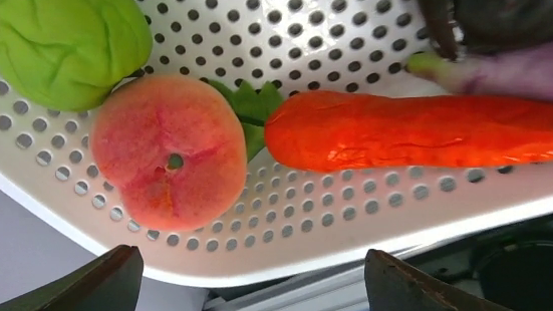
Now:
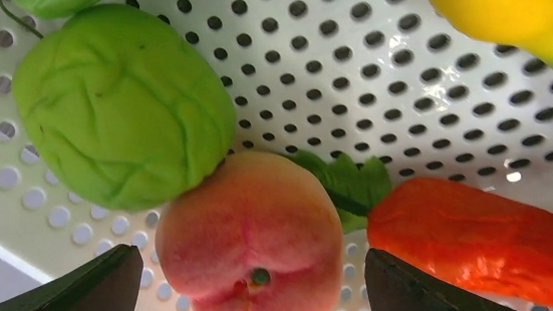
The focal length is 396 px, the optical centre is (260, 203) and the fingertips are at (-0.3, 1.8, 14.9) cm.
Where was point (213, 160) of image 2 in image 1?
[131, 61]
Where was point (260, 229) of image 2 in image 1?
[170, 112]
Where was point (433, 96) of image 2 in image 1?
[300, 22]
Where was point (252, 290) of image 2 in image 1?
[169, 173]
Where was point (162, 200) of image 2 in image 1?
[90, 89]
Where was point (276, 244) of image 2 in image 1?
[184, 125]
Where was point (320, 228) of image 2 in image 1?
[219, 115]
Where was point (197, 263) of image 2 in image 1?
[121, 143]
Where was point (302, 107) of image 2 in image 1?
[207, 40]
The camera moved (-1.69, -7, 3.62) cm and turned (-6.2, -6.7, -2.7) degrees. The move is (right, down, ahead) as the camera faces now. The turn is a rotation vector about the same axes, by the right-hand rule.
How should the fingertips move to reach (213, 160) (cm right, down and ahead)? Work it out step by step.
In image 1: (131, 61)
Lens distortion: small
With the camera's turn undone = (131, 61) rotated by (6.2, 6.7, 2.7) degrees = (184, 11)
Disparity in y = 11 − 160 = -149 px
Pixels from centre = 11 − 203 = -192 px
Depth = (focal length × move down − pixels from centre × move ahead) / disparity = (396 × (-7) − (-192) × 3.62) / (-149) = (-2772 − (-695.04)) / (-149) = -2076.96 / (-149) = 13.9 cm
Right of the camera = (x − centre x) × depth / focal length = (213 − 260) × 13.9 / 396 = -1.6 cm
Down from the camera = (y − centre y) × depth / focal length = (160 − 203) × 13.9 / 396 = -1.5 cm
Offset = (right, down, depth) − fingertips = (-1.6, -1.5, 13.9) − (-0.3, 1.8, 14.9) = (-1.3, -3.3, -1.0) cm
If I closed now, would that point be between the fingertips? no
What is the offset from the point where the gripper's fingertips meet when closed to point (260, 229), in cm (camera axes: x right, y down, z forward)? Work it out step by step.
In image 1: (170, 112)
Lens distortion: small
With the camera's turn undone = (170, 112) rotated by (6.2, 6.7, 2.7) degrees = (221, 65)
Disparity in y = 65 − 229 = -164 px
Pixels from centre = 65 − 203 = -138 px
Depth = (focal length × move down − pixels from centre × move ahead) / disparity = (396 × (-7) − (-138) × 3.62) / (-164) = (-2772 − (-499.56)) / (-164) = -2272.44 / (-164) = 13.9 cm
Right of the camera = (x − centre x) × depth / focal length = (260 − 260) × 13.9 / 396 = 0.0 cm
Down from the camera = (y − centre y) × depth / focal length = (229 − 203) × 13.9 / 396 = 0.9 cm
Offset = (right, down, depth) − fingertips = (0.0, 0.9, 13.9) − (-0.3, 1.8, 14.9) = (0.3, -0.9, -1.0) cm
If I closed now, would that point be between the fingertips? maybe
